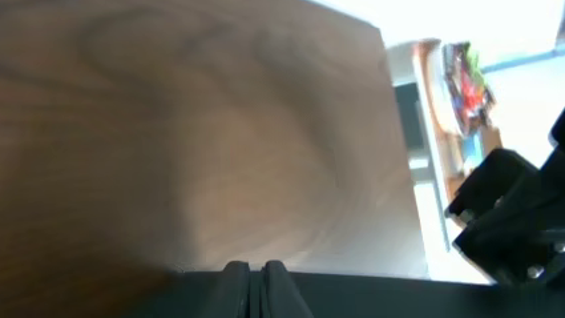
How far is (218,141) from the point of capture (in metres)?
0.44

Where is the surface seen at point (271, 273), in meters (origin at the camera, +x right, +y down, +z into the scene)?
(-0.002, 0.022, 0.085)

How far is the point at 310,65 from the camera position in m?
0.64

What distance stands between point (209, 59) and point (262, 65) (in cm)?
10.1

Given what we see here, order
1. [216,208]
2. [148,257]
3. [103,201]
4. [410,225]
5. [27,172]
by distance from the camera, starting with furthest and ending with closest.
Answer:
[410,225] > [216,208] > [148,257] > [103,201] > [27,172]

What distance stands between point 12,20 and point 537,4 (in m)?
1.02

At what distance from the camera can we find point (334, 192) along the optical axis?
2.112ft

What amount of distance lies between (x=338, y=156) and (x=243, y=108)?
0.24m

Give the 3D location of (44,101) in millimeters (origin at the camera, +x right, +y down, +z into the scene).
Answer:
(-163, -39, 282)

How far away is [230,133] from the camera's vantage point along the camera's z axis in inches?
17.83

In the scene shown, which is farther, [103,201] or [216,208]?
[216,208]

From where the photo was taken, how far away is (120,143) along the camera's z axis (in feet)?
1.09

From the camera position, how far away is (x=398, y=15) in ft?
3.01

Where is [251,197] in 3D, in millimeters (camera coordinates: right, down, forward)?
(-34, 41, 469)

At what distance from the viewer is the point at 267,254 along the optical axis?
47.7 cm

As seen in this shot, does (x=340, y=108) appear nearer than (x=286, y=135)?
No

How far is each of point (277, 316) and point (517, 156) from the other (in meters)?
0.26

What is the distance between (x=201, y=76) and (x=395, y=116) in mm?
630

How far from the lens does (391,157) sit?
894mm

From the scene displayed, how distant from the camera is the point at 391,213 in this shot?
0.84 meters

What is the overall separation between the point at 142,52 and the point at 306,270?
1.064 ft

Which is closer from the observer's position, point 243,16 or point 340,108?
point 243,16

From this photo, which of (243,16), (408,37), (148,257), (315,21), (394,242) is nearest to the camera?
(148,257)
